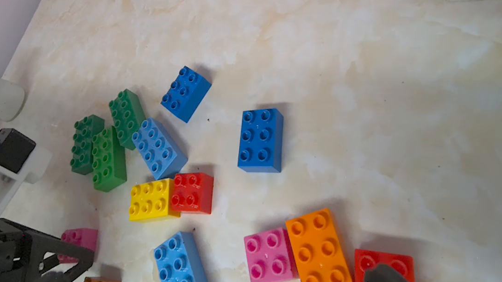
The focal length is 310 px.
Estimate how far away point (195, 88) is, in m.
0.335
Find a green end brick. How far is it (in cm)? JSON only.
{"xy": [109, 155], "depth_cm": 36.1}
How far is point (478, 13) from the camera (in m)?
0.236
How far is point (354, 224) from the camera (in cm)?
22.4
